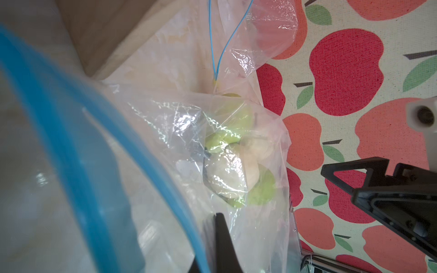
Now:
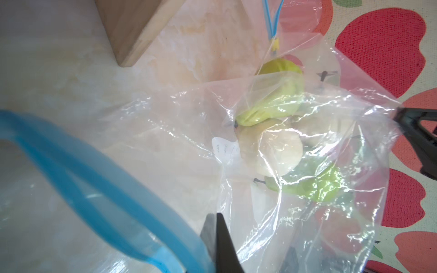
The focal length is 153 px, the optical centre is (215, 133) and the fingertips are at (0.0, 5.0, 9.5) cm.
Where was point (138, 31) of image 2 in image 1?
[113, 45]
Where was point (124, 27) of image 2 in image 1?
[95, 38]
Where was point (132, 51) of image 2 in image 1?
[105, 65]
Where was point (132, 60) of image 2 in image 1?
[105, 73]
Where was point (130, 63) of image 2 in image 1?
[103, 76]
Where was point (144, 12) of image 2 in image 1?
[121, 24]
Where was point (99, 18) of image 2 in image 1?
[62, 22]
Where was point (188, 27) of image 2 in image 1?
[169, 35]
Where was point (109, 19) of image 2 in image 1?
[75, 26]
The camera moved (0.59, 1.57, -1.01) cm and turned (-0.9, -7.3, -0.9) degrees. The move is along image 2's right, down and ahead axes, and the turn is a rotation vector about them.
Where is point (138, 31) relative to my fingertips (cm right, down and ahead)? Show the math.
Match in image 1: (113, 45)
Lens distortion: small, but non-square pixels can throw off triangulation
Estimated depth ≈ 11.0 cm
Right of the camera ≈ -5.6 cm
Down from the camera ≈ -6.9 cm
From the fingertips = (right, down, depth) - fingertips = (-5.6, -6.9, 11.0) - (0.0, 5.0, 9.5) = (-5.6, -11.9, 1.5) cm
Between the fingers? no
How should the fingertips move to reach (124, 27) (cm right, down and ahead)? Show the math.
Match in image 1: (95, 38)
Lens distortion: small, but non-square pixels can throw off triangulation
Estimated depth ≈ 12.0 cm
Right of the camera ≈ -7.2 cm
Down from the camera ≈ -7.8 cm
From the fingertips = (right, down, depth) - fingertips = (-7.2, -7.8, 12.0) - (0.0, 5.0, 9.5) = (-7.2, -12.8, 2.5) cm
Between the fingers? no
